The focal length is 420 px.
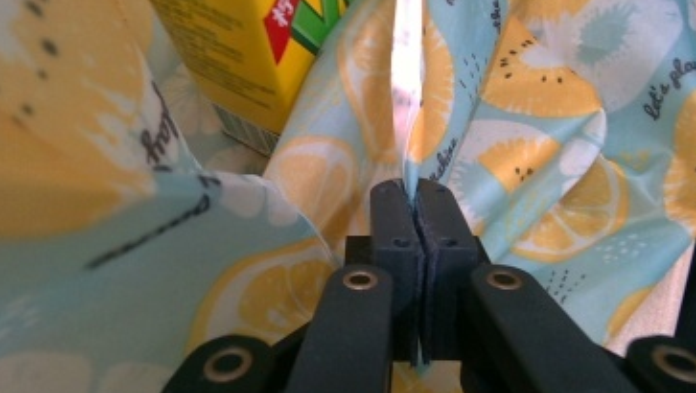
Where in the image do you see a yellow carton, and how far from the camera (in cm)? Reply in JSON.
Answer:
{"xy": [236, 25], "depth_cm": 9.8}

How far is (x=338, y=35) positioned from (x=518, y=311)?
8.9cm

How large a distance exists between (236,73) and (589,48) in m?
0.114

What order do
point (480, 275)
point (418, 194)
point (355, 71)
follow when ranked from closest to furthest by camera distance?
point (480, 275)
point (418, 194)
point (355, 71)

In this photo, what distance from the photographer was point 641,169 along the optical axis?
0.119 metres

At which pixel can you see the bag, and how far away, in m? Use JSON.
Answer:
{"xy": [572, 104], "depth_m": 0.132}

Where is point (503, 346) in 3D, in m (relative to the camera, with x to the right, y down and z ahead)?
(0.021, 0.020, 0.056)

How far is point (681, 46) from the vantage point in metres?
0.115

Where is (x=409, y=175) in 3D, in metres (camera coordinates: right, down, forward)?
(0.014, -0.005, 0.096)

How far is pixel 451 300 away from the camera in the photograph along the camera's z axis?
75 millimetres

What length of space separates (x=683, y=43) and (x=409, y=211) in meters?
0.100

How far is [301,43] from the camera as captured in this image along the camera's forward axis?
10.9cm

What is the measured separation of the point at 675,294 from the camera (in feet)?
0.390

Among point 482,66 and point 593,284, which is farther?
point 482,66

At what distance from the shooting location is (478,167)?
0.129 meters

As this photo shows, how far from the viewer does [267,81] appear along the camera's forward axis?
0.110m

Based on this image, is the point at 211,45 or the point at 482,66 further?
the point at 482,66

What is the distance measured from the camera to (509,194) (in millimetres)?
125

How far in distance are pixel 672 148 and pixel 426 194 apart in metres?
0.079
